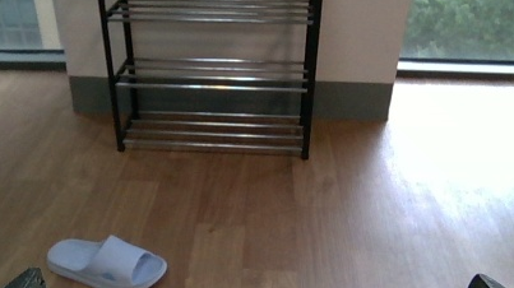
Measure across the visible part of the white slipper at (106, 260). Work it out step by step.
True span ≈ 8.9 cm
Opposite edges: (97, 287), (116, 237)
Span in pixels = sqrt((116 - 97)^2 + (287 - 237)^2) = 53 px
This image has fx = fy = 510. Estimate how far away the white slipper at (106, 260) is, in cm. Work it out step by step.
Distance = focal length * true span / span in pixels = 510 * 8.9 / 53 = 85.6 cm
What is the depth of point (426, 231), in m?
0.98
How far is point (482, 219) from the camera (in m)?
1.01
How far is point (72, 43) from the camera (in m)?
1.36
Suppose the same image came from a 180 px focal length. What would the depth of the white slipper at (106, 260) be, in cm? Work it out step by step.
Distance = focal length * true span / span in pixels = 180 * 8.9 / 53 = 30.2 cm
